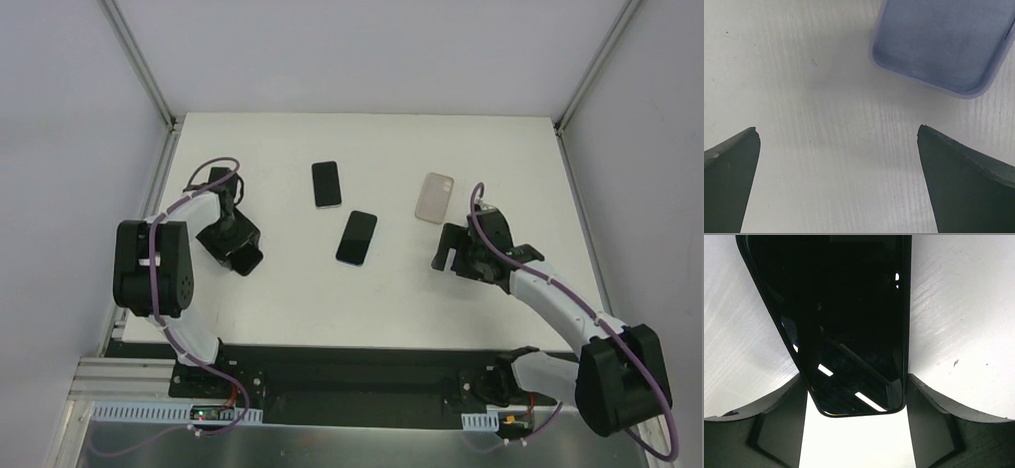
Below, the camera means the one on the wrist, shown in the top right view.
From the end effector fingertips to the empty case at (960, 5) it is 10 centimeters.
